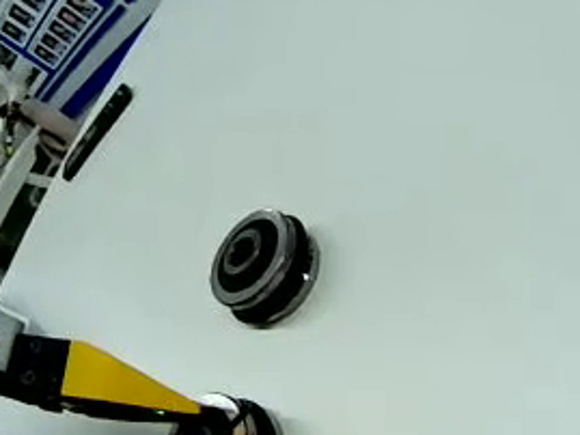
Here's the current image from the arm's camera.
I'd like the distance from the camera to the spot at 223,97.
Answer: roughly 334 millimeters
Estimate the distance that separates the spot at 425,130 and the spot at 223,97.
Answer: roughly 202 millimeters
Tell me the distance from the camera to the spot at 440,328.
Answer: roughly 123 millimeters
